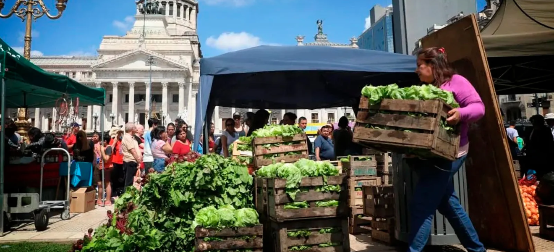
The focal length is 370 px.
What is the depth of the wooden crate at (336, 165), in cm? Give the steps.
Opposite edges: (326, 160), (341, 173)
Physical span ~ 32.1 cm
Span in the image = sqrt((341 - 326)**2 + (173 - 160)**2) = 20 px
Distance from the camera = focal length * physical span / span in the image = 370 * 32.1 / 20 = 593.9 cm
